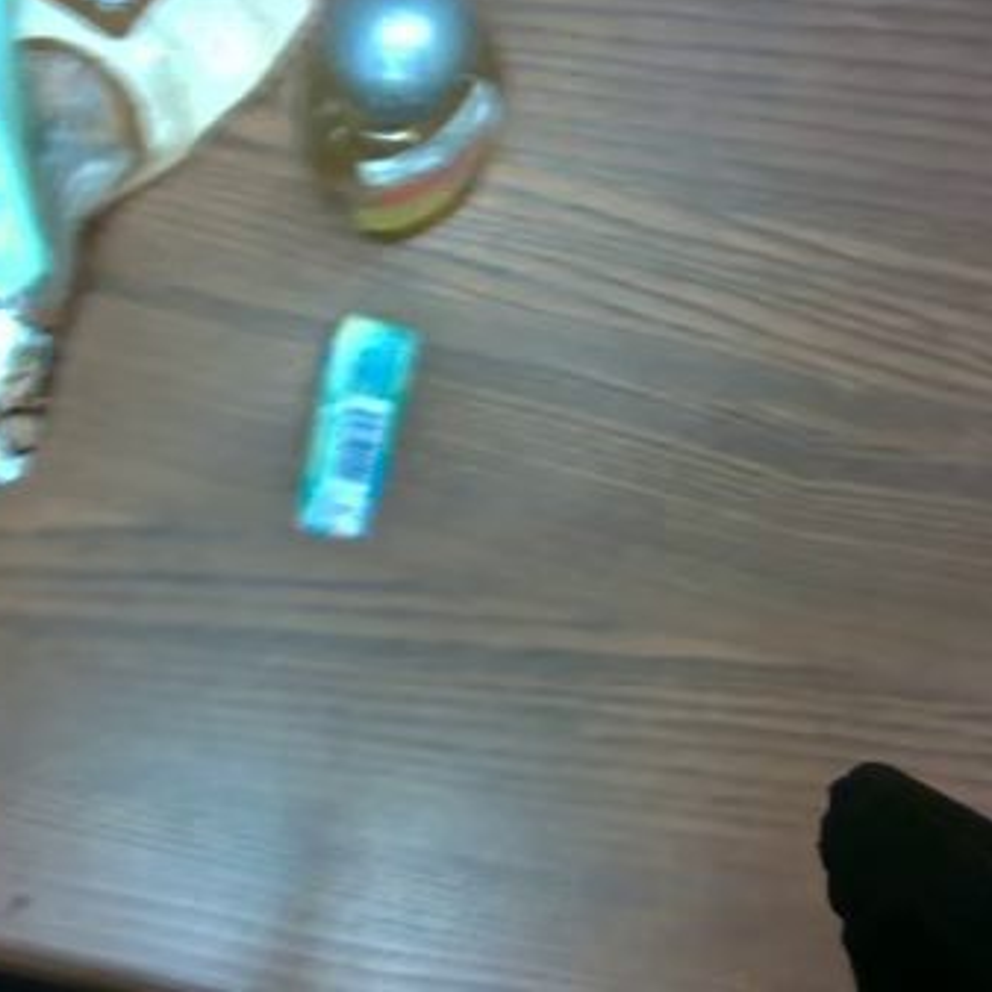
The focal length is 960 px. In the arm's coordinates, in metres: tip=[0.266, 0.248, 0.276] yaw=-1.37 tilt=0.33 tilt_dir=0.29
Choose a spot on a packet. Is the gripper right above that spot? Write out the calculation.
Packet: at (51, 54)
Spot straight below the gripper: (400, 473)
Error right in the image ≈ -0.118 m
Error up in the image ≈ 0.147 m
Image right, in the arm's axes = (cos(yaw), sin(yaw)) = (cos(-1.37), sin(-1.37)) = (0.199, -0.980)
Image up, in the arm's axes = (-sin(yaw), cos(yaw)) = (0.980, 0.199)
Move = error right × image right + error up × image up = -0.118 × (0.199, -0.980) + 0.147 × (0.980, 0.199) = (0.121, 0.145) m
New position = tip + move = (0.266, 0.248) + (0.121, 0.145) = (0.387, 0.393) m
Length of the move = √(0.121² + 0.145²) = 0.189 m
Lined up (within 0.02 m)? 0.189 ≥ 0.02, so no
